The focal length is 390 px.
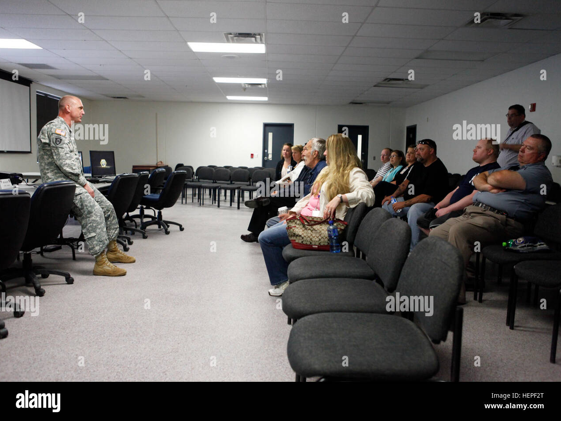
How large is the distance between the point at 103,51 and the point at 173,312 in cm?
509

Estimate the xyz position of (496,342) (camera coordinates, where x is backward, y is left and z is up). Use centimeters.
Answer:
(-229, -126, -77)

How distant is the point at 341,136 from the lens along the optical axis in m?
2.85

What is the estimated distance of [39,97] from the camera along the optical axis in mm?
9279

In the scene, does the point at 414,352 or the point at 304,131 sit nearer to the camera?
the point at 414,352

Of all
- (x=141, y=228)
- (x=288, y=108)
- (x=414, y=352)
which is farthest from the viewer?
(x=288, y=108)

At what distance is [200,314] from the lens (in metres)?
2.64

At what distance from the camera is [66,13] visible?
4.51 metres

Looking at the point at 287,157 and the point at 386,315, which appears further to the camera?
the point at 287,157

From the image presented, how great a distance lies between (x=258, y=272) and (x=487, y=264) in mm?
2497

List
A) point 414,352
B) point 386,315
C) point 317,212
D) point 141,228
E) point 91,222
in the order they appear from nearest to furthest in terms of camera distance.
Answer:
point 414,352 < point 386,315 < point 317,212 < point 91,222 < point 141,228

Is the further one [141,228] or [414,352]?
[141,228]

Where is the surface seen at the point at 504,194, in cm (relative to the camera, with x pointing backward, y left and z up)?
(-296, -169, 12)

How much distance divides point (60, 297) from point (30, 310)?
28 cm

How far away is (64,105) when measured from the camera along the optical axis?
339 centimetres

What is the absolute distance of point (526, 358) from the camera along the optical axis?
82.8 inches

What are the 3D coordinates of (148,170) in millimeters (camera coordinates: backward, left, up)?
(-11025, 3723, 1136)

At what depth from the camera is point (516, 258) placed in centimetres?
256

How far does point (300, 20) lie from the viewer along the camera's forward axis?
457 centimetres

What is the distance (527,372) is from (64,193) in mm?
3184

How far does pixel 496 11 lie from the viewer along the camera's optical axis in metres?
4.11

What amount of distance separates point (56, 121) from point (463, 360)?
3.49 meters

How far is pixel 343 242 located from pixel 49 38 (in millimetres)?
5304
